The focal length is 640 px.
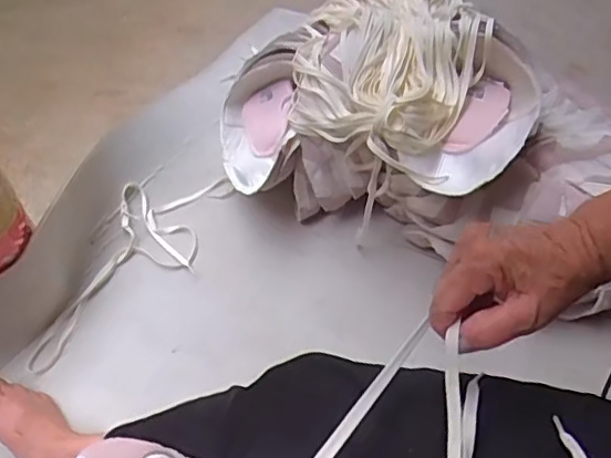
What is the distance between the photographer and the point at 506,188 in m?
0.807

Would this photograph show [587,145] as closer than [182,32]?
Yes

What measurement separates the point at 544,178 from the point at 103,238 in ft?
1.976

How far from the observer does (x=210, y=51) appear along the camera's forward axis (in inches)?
46.97

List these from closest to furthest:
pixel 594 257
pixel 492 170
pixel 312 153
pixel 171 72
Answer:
pixel 594 257 → pixel 492 170 → pixel 312 153 → pixel 171 72

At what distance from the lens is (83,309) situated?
2.794 feet

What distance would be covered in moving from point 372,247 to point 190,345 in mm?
285

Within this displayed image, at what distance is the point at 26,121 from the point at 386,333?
67.8 centimetres

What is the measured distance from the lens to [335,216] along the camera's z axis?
0.912 m

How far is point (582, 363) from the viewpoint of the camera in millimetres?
854

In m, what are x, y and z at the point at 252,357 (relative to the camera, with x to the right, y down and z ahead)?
(-0.068, 0.167, 0.826)

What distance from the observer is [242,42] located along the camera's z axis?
3.775 feet

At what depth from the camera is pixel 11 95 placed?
42.02 inches

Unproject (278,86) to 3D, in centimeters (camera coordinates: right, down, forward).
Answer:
(-3.9, -20.7, 92.6)

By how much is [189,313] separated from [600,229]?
58.3 centimetres

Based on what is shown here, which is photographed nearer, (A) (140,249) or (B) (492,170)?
(B) (492,170)

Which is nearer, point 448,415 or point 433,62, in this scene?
point 448,415

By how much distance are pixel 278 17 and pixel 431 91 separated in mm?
522

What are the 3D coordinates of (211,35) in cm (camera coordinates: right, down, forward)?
(-17.9, -37.0, 121.9)

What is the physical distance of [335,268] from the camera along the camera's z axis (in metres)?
0.879

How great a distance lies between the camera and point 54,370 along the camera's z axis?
2.625ft

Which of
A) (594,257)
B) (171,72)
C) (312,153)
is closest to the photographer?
(594,257)

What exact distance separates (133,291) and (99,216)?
0.121 metres
